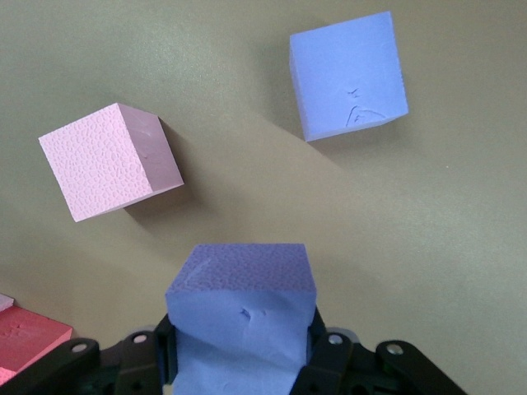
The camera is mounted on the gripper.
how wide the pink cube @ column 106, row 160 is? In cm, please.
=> Around 8 cm, I'd say.
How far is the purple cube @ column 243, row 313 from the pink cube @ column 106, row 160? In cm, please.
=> About 14 cm apart.
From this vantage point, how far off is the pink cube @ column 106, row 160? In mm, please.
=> It's roughly 204 mm from the lens.
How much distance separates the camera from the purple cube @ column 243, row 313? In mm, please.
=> Maybe 126 mm.
